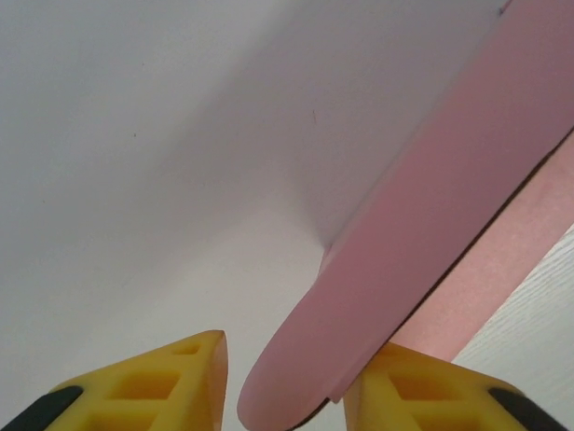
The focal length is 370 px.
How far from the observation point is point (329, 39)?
0.191 metres

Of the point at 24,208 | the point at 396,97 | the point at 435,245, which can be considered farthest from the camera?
the point at 24,208

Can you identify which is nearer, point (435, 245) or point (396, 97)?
point (435, 245)

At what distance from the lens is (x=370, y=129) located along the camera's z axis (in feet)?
0.639

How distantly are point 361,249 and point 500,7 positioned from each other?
0.591 ft

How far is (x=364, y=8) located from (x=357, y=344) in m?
0.179

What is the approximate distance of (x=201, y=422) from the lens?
68 mm

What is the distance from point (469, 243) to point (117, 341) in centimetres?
23.3

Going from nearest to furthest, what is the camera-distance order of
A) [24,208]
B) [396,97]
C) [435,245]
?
[435,245] < [396,97] < [24,208]

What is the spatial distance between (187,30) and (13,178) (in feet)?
0.472

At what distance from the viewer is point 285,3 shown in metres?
0.192

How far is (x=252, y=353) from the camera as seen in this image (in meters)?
0.220

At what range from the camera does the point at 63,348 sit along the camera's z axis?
23.8 centimetres

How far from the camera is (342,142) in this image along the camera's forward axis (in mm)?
198

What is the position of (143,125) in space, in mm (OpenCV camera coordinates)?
(-84, -52, 211)

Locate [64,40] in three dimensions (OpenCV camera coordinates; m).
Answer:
(-0.130, -0.102, 0.210)

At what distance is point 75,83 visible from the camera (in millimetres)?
212

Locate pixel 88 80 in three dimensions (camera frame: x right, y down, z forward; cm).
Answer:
(-11.6, -7.9, 21.1)

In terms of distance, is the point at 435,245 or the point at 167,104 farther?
the point at 167,104

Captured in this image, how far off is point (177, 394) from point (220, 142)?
0.162 m

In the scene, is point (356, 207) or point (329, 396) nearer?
point (329, 396)

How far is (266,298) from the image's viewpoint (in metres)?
0.215

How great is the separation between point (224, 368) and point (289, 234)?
0.122 metres
